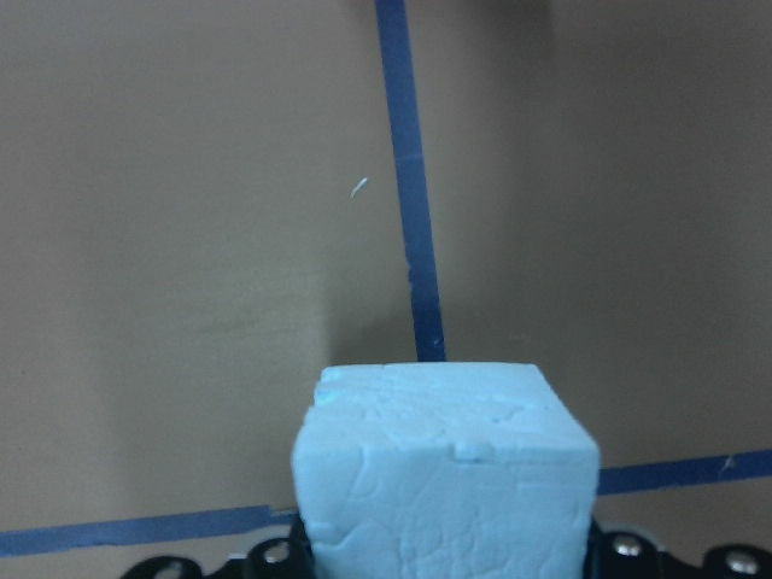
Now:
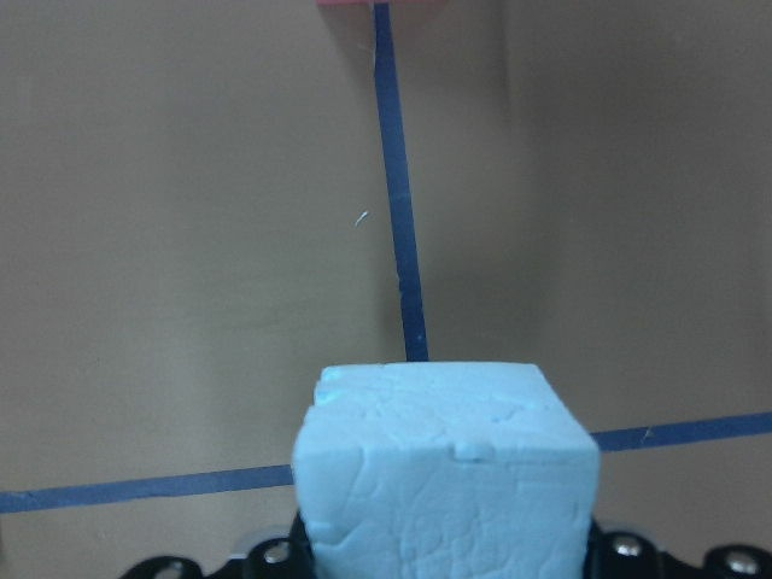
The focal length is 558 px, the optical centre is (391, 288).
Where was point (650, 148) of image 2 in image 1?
[736, 93]
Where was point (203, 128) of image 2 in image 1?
[151, 71]
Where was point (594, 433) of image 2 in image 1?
[659, 463]
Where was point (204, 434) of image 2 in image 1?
[161, 467]
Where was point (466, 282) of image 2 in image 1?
[495, 270]
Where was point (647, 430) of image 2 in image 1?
[727, 459]
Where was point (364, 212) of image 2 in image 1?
[363, 179]
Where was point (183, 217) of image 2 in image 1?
[129, 189]
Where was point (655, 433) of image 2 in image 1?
[738, 463]
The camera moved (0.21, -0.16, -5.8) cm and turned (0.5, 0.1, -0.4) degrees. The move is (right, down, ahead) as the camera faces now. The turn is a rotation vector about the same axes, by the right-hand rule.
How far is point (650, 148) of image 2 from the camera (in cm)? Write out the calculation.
Same point in image 1: (736, 93)
Lens distortion: small
With the camera's turn undone = (736, 93) rotated by (-0.5, -0.1, 0.4) degrees = (735, 101)
Parallax in x = 735 - 650 = 85 px
Pixels from centre = 735 - 391 = 344 px
Depth = (focal length * move right - pixels from centre * move ahead) / parallax = (558 * 0.21 - 344 * (-5.8)) / 85 = (117.18 - (-1995.2)) / 85 = 2112.38 / 85 = 24.9 cm
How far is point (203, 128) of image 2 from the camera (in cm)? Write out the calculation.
Same point in image 1: (151, 71)
Lens distortion: small
With the camera's turn undone = (151, 71) rotated by (-0.5, -0.1, 0.4) degrees = (152, 75)
Parallax in y = 75 - 128 = -53 px
Pixels from centre = 75 - 288 = -213 px
Depth = (focal length * move down - pixels from centre * move ahead) / parallax = (558 * (-0.16) - (-213) * (-5.8)) / (-53) = (-89.28 - 1235.4) / (-53) = -1324.68 / (-53) = 25.0 cm
